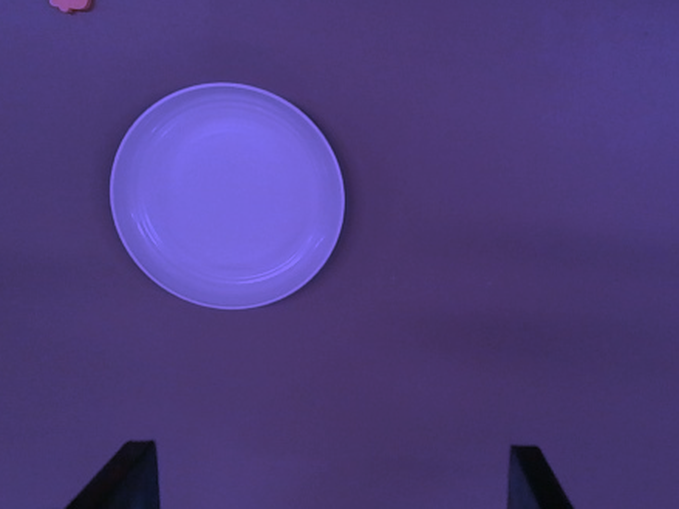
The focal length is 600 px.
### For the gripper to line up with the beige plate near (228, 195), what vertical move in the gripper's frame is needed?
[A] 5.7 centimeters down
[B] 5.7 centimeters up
B

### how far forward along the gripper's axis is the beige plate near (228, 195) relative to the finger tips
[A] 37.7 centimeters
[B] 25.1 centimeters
A

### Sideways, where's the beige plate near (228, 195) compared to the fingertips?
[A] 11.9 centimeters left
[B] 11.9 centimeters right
A

